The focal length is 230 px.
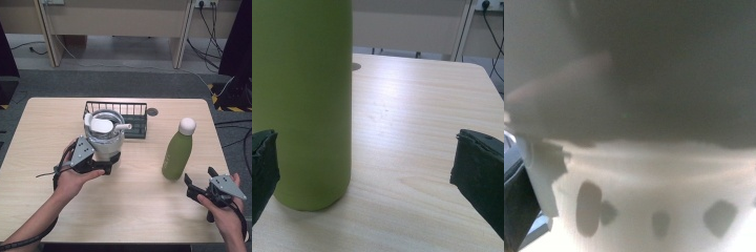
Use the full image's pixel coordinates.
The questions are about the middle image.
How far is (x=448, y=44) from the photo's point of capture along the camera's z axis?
1.54 meters

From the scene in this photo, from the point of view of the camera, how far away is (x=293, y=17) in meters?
0.09

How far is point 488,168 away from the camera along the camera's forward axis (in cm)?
8.3

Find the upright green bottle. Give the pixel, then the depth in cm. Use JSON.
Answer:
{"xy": [289, 95], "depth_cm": 11.3}

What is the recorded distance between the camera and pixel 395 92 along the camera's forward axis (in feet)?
1.18

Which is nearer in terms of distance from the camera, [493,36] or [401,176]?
[401,176]

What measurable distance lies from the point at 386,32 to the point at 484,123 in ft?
4.56

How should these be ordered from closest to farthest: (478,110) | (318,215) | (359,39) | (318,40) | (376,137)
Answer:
1. (318,40)
2. (318,215)
3. (376,137)
4. (478,110)
5. (359,39)

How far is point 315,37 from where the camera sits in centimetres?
10.3

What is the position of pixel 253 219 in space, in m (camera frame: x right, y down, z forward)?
(-0.041, 0.031, 0.070)

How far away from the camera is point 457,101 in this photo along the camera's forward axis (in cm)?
35.1

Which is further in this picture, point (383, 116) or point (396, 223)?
point (383, 116)

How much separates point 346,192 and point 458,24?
1526 mm

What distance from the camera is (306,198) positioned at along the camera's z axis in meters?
0.16

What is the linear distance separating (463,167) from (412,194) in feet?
0.37

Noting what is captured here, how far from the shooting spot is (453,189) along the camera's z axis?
0.696 feet

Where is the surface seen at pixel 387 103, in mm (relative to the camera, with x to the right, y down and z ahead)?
(13, -32, 332)

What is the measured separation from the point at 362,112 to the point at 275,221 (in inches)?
6.97
